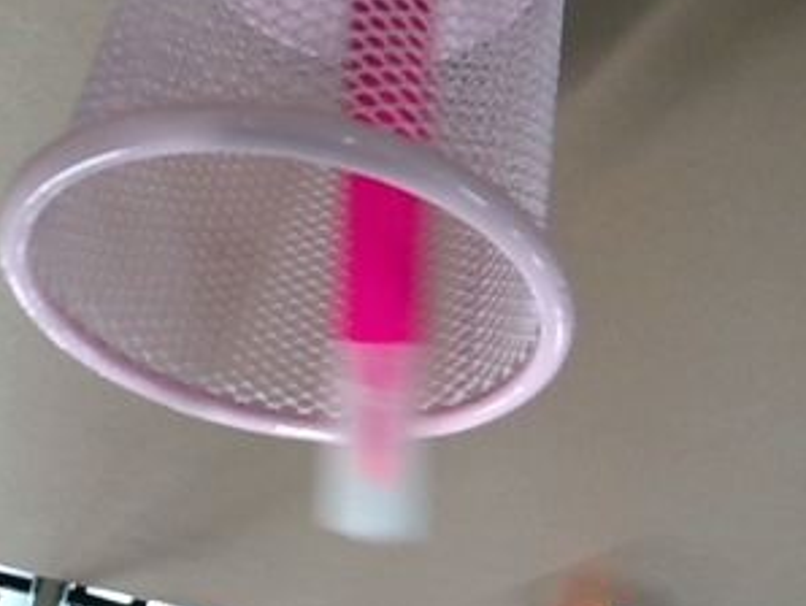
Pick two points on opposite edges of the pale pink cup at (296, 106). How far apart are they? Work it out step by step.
Physical size ≈ 6.7 cm
Edge pixels: (75, 104), (554, 110)
Size in the image = √((554 - 75)² + (110 - 104)²) = 479 px
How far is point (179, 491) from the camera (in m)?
0.525
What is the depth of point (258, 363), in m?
0.200
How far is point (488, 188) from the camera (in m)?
0.125
